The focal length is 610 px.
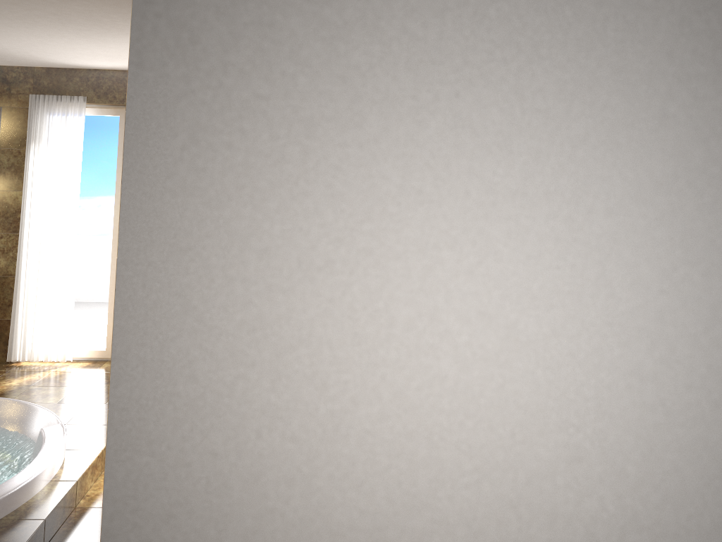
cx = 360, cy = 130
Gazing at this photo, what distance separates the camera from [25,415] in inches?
144

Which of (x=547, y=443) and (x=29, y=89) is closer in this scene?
(x=547, y=443)

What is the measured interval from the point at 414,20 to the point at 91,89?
4.46 meters

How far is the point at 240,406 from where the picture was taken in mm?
1470

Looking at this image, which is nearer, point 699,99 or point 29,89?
point 699,99

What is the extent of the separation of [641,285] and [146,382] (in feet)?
4.08

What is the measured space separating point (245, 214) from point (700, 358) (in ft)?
3.93

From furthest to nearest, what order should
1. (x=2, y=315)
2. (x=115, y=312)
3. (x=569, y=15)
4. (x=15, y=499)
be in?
1. (x=2, y=315)
2. (x=15, y=499)
3. (x=569, y=15)
4. (x=115, y=312)

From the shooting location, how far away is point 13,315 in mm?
5059

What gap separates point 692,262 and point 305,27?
3.78 ft

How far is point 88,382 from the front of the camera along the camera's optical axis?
185 inches

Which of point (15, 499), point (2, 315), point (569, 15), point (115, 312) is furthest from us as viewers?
point (2, 315)

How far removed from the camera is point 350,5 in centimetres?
156

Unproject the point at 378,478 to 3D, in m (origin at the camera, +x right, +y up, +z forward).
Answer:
(0.04, -0.84, 1.47)

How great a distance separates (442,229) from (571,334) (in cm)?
42

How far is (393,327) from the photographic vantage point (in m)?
1.50

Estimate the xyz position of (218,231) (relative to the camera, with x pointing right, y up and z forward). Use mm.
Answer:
(-349, -247, 1498)

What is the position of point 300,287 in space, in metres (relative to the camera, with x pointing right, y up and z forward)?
(-0.15, -0.39, 1.50)

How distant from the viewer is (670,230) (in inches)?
61.3

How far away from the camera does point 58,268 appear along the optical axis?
5.12 meters

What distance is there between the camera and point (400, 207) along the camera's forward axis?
1.52 meters

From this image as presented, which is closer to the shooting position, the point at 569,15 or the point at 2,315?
the point at 569,15

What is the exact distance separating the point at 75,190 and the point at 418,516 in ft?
14.8
